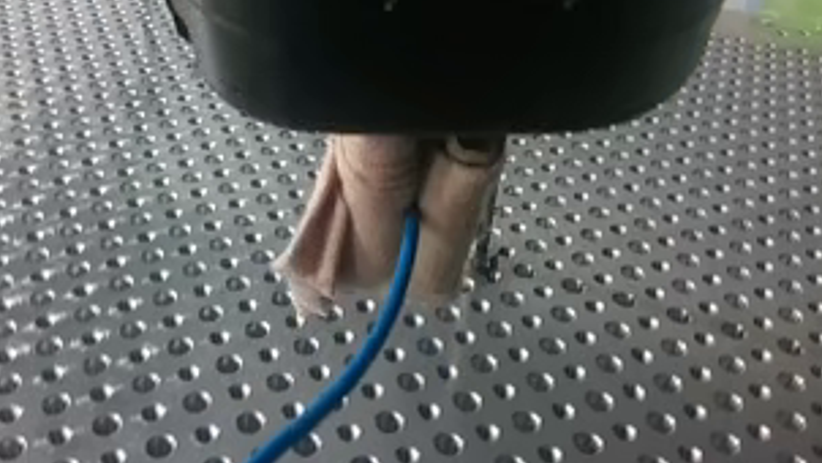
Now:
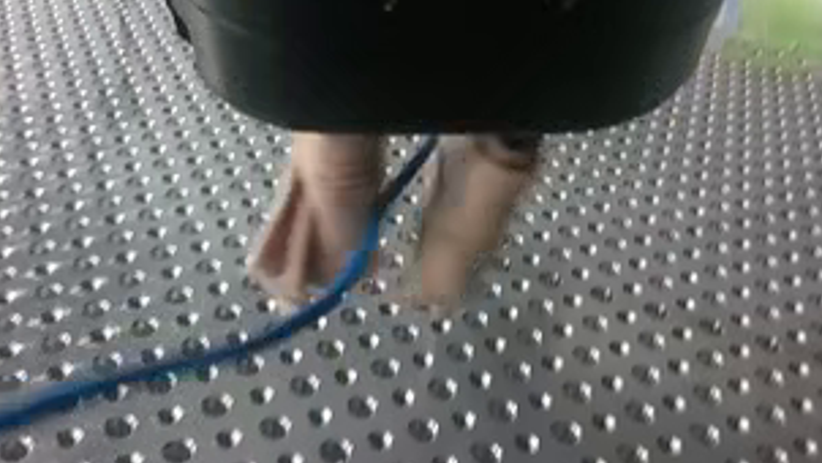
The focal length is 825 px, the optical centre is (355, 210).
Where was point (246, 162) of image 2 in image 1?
[271, 171]
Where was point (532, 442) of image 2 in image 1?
[556, 453]
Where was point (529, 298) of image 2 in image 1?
[552, 305]
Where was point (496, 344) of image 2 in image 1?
[520, 353]
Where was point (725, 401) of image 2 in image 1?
[746, 407]
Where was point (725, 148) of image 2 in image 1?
[749, 139]
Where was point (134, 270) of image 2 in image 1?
[167, 288]
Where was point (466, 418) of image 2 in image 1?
[490, 428]
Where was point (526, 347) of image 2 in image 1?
[550, 356]
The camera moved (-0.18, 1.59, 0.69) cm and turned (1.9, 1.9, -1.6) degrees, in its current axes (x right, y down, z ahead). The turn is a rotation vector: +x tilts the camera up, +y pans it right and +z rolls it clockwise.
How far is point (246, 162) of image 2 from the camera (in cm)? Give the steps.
Match in image 1: (271, 171)
Lens distortion: small
Without the rotation = (271, 171) rotated by (-1.9, -1.9, 1.6) degrees = (244, 196)
Parallax in y = 196 − 162 = 34 px
Pixels from centre = 196 − 210 = -14 px
Depth = (focal length × move down − pixels from centre × move ahead) ÷ parallax = (825 × 1.59 − (-14) × 0.69) ÷ 34 = (1311.75 − (-9.66)) ÷ 34 = 1321.41 ÷ 34 = 38.9 cm
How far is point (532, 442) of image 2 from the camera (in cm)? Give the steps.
Match in image 1: (556, 453)
Lens distortion: small
Without the rotation = (556, 453) rotated by (-1.9, -1.9, 1.6) degrees = (522, 486)
Parallax in y = 486 − 442 = 44 px
Pixels from centre = 486 − 210 = 276 px
Depth = (focal length × move down − pixels from centre × move ahead) ÷ parallax = (825 × 1.59 − 276 × 0.69) ÷ 44 = (1311.75 − 190.44) ÷ 44 = 1121.31 ÷ 44 = 25.5 cm
